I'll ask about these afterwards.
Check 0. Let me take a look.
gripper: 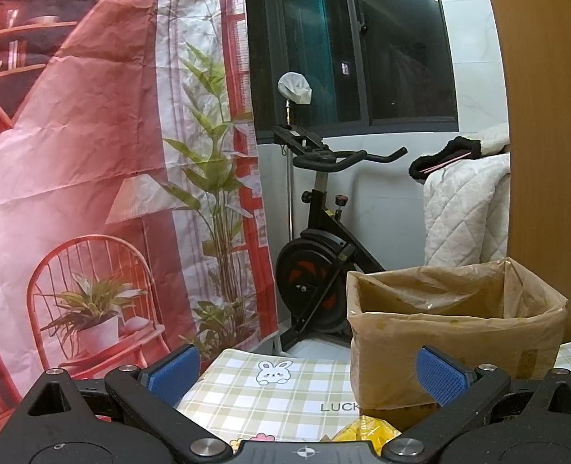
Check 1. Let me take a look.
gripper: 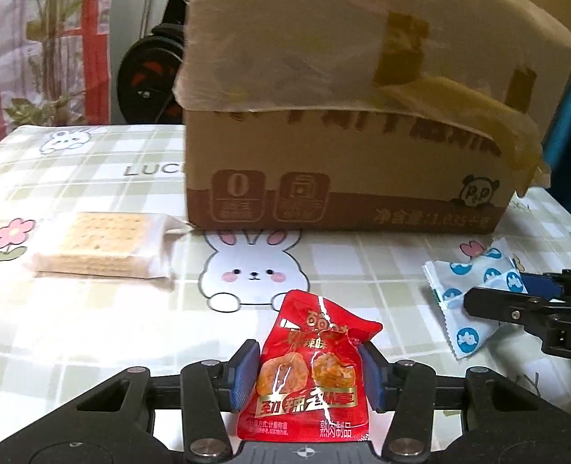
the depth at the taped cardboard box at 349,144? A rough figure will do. 22cm
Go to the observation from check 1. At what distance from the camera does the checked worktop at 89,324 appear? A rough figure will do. 17cm
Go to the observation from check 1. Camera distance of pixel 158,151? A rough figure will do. 34cm
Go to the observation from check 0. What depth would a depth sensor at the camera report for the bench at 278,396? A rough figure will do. 59cm
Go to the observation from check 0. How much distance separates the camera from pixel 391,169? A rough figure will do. 151cm
